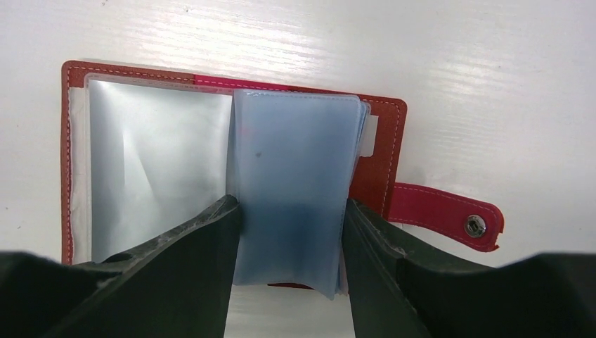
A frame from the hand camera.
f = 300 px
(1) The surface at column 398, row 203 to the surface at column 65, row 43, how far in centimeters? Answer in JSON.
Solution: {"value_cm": 17.9}
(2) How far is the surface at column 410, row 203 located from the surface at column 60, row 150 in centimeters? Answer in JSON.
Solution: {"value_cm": 17.9}
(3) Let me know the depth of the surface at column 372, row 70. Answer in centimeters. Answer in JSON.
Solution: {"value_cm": 14.8}
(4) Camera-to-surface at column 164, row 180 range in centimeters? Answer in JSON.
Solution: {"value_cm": 14.3}
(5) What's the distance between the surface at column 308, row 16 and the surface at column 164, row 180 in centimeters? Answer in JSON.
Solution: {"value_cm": 10.3}
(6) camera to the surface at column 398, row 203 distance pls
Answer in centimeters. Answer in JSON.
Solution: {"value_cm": 15.5}
